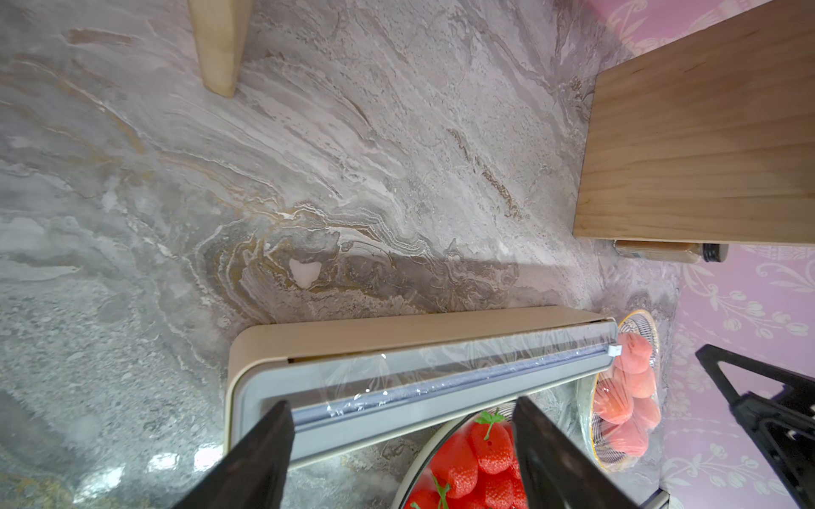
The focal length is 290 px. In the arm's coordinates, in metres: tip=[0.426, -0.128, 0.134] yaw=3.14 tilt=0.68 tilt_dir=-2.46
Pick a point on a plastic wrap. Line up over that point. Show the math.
Plastic wrap: at (363, 398)
Going straight down, the gripper lands at: (335, 341)
Error right in the image ≈ 0.010 m
Error up in the image ≈ -0.026 m
Image right, in the arm's axes = (cos(yaw), sin(yaw)) = (cos(3.14), sin(3.14)) = (-1.000, 0.002)
Image up, in the arm's axes = (-sin(yaw), cos(yaw)) = (-0.002, -1.000)
Move = error right × image right + error up × image up = 0.010 × (-1.000, 0.002) + (-0.026) × (-0.002, -1.000) = (-0.010, 0.026) m
New position = tip + move = (0.426, -0.128) + (-0.010, 0.026) = (0.416, -0.102) m
Length of the move = √((-0.010)² + 0.026²) = 0.028 m
Lined up to begin with (within 0.02 m)? 0.028 ≥ 0.02, so no
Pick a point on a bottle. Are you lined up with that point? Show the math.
Bottle: at (663, 251)
Going straight down, the gripper lands at: (335, 341)
Error right in the image ≈ 0.430 m
Error up in the image ≈ 0.031 m
Image right, in the arm's axes = (cos(yaw), sin(yaw)) = (cos(3.14), sin(3.14)) = (-1.000, 0.002)
Image up, in the arm's axes = (-sin(yaw), cos(yaw)) = (-0.002, -1.000)
Move = error right × image right + error up × image up = 0.430 × (-1.000, 0.002) + 0.031 × (-0.002, -1.000) = (-0.430, -0.030) m
New position = tip + move = (0.426, -0.128) + (-0.430, -0.030) = (-0.004, -0.158) m
Length of the move = √((-0.430)² + (-0.030)²) = 0.431 m
Lined up (within 0.02 m)? 0.431 ≥ 0.02, so no
